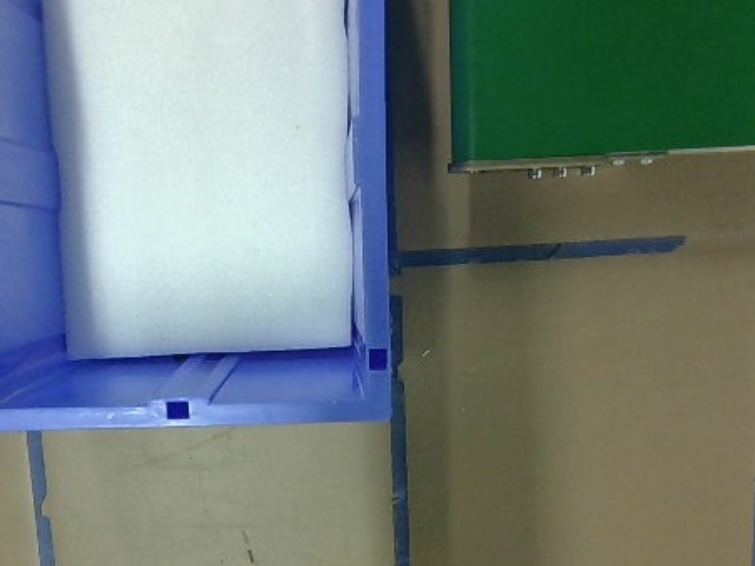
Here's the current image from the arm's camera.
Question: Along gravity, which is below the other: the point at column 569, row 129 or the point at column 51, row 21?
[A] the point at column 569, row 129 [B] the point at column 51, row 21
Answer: B

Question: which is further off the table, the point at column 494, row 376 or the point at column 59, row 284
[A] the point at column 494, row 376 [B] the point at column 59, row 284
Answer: B

